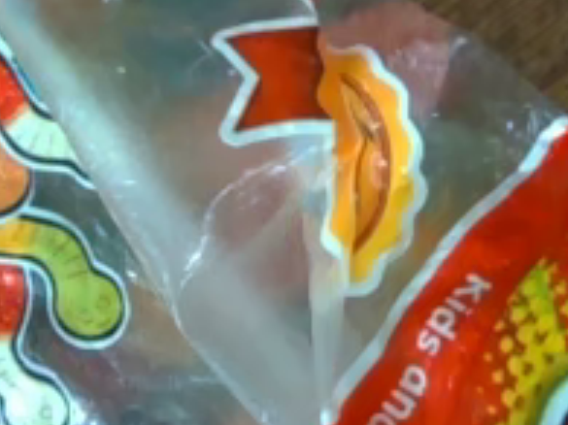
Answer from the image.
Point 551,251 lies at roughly 7 centimeters from the camera.
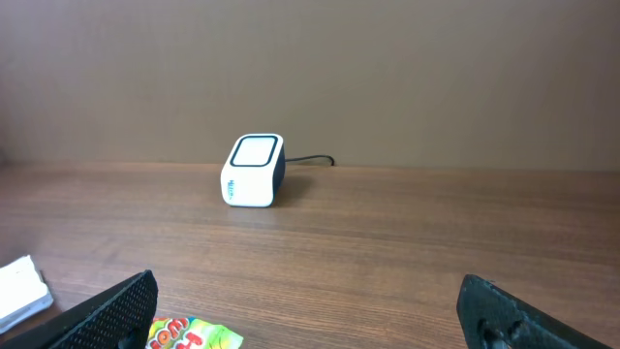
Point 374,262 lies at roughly 38 centimeters from the camera.
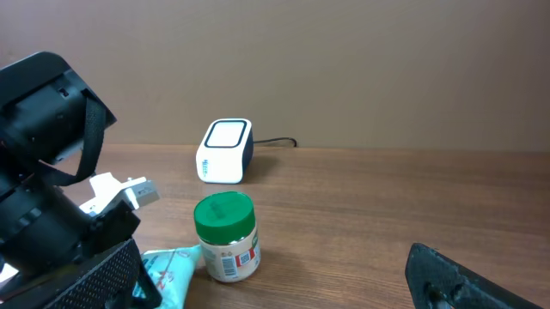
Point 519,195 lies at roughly 42 centimeters from the camera.
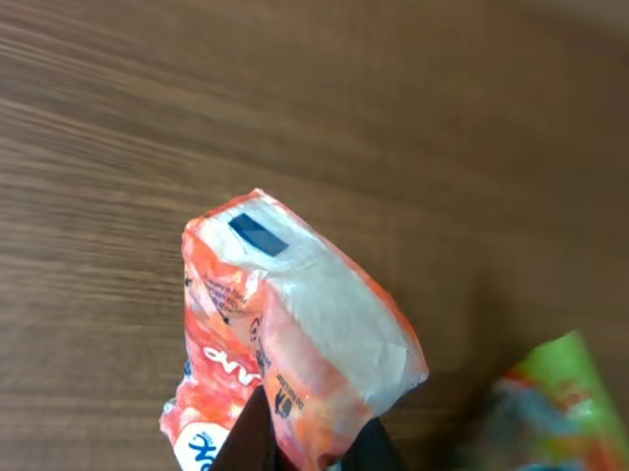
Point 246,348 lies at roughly 9 centimeters from the camera.
